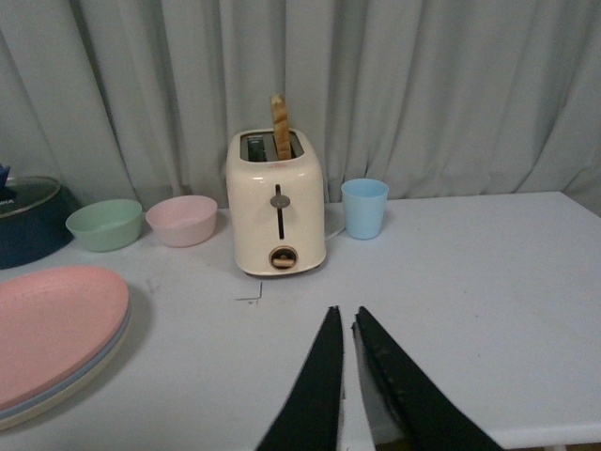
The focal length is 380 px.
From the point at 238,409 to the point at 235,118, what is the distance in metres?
0.456

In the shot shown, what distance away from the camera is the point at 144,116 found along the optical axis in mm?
639

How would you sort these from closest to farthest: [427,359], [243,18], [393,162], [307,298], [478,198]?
[427,359], [307,298], [243,18], [393,162], [478,198]

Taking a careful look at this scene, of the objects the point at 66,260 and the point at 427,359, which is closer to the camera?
the point at 427,359

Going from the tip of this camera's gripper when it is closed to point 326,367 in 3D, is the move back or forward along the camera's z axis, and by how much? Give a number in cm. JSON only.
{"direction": "back", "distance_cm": 2.5}

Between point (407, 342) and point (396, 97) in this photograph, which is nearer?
point (407, 342)

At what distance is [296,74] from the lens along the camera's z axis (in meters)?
0.598

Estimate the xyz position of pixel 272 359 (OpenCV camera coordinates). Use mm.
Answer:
(-32, 146, 421)

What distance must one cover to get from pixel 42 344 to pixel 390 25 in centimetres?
65.1

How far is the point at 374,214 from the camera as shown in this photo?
24.03 inches

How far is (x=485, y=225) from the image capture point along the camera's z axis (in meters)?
0.671

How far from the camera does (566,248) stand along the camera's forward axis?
0.600 metres

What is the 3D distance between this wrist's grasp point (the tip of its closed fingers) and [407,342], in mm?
377

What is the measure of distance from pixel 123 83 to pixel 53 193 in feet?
0.725

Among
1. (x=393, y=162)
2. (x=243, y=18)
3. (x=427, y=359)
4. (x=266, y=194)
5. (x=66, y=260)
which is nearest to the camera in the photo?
(x=427, y=359)

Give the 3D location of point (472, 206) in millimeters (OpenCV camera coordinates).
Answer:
(340, -47, 738)

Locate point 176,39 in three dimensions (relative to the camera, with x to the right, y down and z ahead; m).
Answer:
(-0.189, -0.287, 0.560)

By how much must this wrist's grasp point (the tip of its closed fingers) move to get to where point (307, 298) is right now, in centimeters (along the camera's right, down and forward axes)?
(0.1, 7.1, 41.1)

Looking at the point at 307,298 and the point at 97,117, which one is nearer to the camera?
the point at 307,298

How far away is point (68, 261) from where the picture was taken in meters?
0.615

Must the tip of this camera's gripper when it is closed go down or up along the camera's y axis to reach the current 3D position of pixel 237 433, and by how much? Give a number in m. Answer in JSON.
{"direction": "down", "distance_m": 0.169}

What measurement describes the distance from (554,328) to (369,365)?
0.486 meters

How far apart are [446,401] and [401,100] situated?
0.639 meters

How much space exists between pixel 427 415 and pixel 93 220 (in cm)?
74.2

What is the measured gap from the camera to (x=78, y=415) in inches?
14.67

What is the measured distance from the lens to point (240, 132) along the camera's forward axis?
646 mm

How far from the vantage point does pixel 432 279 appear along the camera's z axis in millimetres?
544
